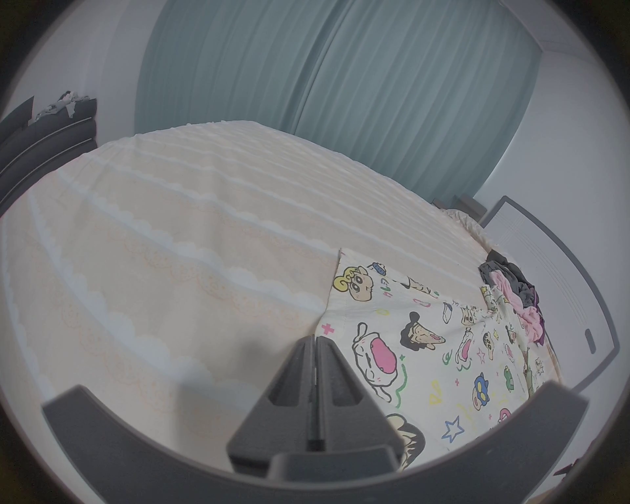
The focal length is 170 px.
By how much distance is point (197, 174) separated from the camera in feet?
0.685

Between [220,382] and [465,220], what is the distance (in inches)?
56.11

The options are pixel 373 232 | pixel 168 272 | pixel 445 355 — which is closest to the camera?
pixel 168 272

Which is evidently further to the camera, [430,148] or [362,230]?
[430,148]

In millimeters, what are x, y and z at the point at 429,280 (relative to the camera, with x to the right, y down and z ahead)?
(185, 45, 238)

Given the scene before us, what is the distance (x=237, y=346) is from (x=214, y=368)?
0.063ft

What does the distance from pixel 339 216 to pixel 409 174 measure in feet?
4.135

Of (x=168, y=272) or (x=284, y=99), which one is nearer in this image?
(x=168, y=272)

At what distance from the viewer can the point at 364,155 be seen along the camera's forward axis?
1.102 meters

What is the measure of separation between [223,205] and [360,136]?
120.6 cm

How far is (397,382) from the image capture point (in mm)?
94

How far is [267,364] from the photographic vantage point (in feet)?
0.290

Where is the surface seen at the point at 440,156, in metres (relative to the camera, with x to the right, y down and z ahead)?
(0.992, -0.743, 1.027)

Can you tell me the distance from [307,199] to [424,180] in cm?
136.5

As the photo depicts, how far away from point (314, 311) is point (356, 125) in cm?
127.8

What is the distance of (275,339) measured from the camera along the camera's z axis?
10.2 centimetres

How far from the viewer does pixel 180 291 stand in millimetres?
96

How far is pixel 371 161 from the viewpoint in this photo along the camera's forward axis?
3.687 ft

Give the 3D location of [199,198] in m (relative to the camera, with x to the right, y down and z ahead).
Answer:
(-0.134, -0.062, 0.172)

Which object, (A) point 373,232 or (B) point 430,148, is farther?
(B) point 430,148

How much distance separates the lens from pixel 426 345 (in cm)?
12.8

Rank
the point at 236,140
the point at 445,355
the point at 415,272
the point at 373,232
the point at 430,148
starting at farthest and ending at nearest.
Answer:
the point at 430,148 > the point at 236,140 > the point at 373,232 > the point at 415,272 > the point at 445,355

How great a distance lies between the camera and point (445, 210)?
43.16 inches
